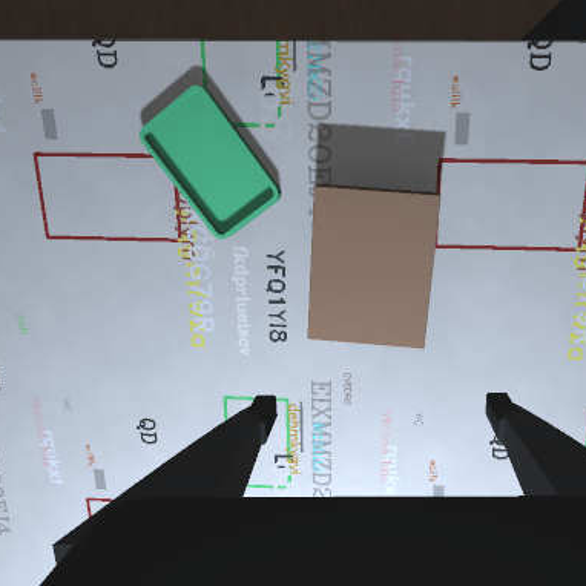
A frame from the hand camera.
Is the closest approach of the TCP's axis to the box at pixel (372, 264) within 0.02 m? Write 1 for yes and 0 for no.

1

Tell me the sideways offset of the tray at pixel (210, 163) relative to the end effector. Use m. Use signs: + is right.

-0.155

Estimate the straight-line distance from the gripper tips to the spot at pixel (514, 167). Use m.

0.348

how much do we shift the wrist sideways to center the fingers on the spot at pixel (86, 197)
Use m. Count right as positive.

-0.281

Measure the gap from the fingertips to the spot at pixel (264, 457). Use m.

0.420

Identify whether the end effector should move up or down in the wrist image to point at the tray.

up

